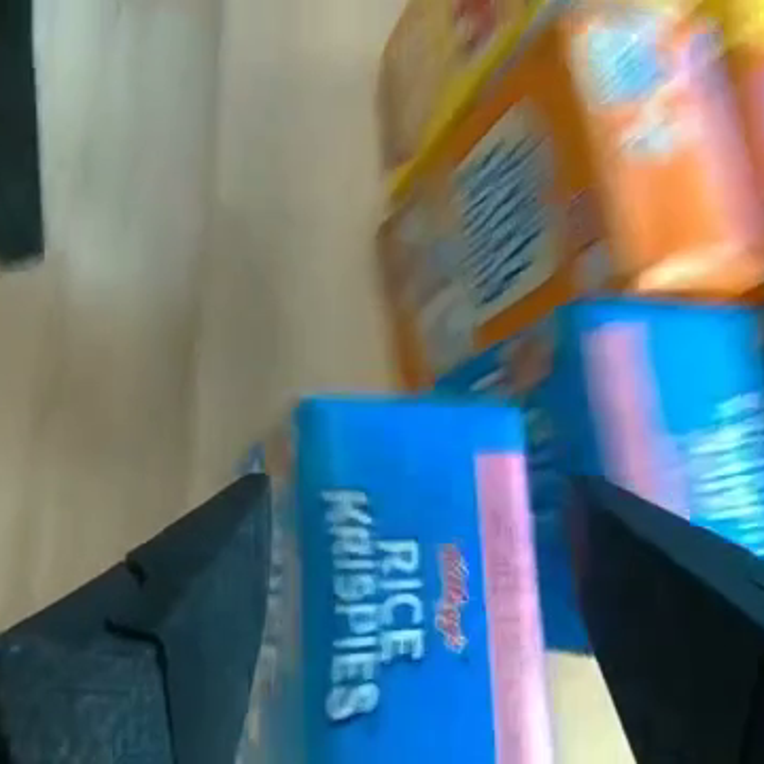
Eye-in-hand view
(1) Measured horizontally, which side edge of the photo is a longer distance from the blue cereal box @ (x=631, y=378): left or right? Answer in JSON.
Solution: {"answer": "left"}
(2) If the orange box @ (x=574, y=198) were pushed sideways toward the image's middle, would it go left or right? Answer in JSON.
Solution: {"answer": "left"}
